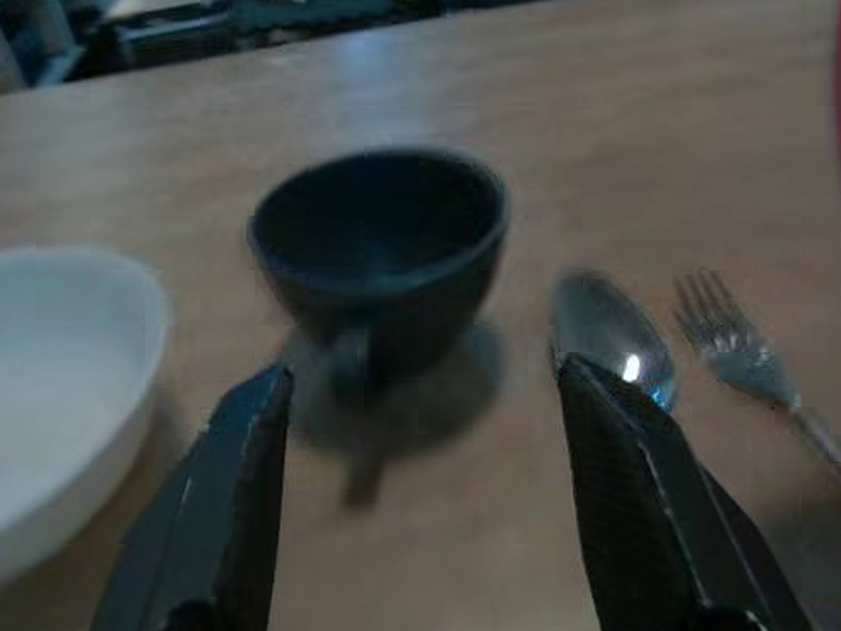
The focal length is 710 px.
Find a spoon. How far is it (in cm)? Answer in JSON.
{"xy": [611, 337], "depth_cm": 25.6}
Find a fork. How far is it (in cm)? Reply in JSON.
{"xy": [742, 358], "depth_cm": 24.2}
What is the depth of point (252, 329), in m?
0.29
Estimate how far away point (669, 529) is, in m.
0.07
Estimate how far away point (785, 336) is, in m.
0.25
